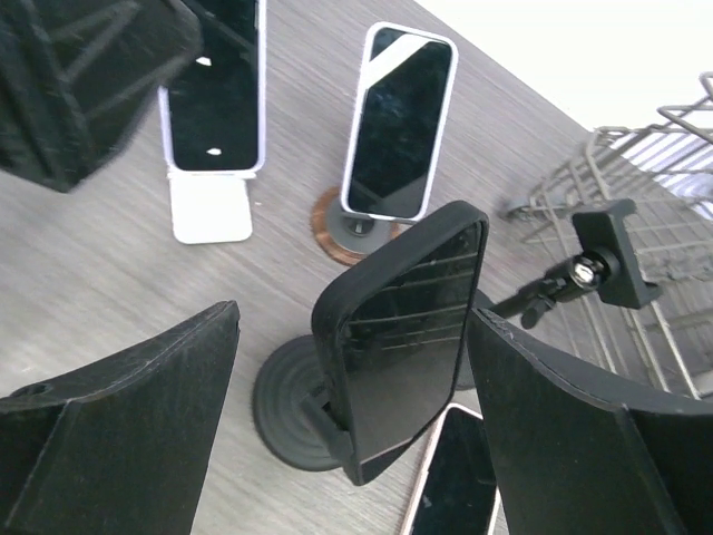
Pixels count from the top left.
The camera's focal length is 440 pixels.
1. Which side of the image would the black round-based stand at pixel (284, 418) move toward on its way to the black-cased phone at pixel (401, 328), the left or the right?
right
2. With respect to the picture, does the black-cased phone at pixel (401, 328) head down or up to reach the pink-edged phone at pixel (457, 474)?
down
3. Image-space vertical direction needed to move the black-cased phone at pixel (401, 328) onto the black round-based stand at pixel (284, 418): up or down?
down
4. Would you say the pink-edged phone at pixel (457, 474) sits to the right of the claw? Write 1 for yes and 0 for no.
1
